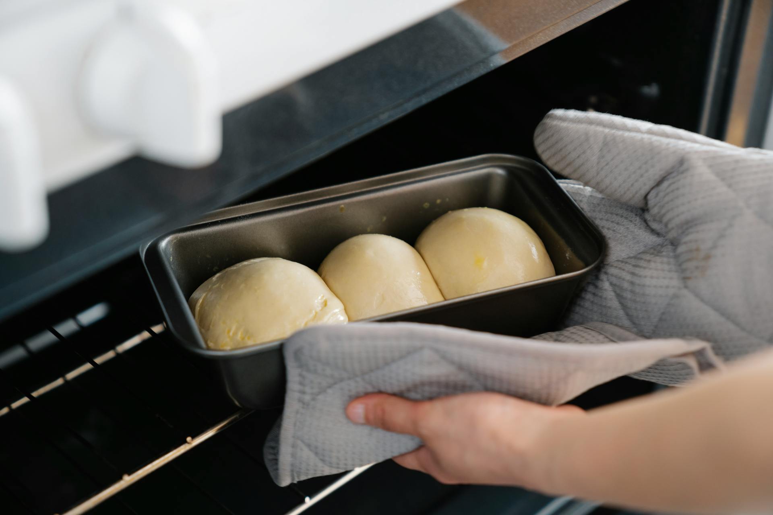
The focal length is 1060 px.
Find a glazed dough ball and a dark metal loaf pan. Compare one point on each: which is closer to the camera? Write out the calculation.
Glazed dough ball: at (262, 303), depth ≈ 58.4 cm
Dark metal loaf pan: at (388, 217), depth ≈ 66.1 cm
Depths: 58.4 < 66.1
Closer to the camera: glazed dough ball
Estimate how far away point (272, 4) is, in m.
0.366
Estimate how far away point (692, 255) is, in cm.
56.1
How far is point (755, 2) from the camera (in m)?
0.629
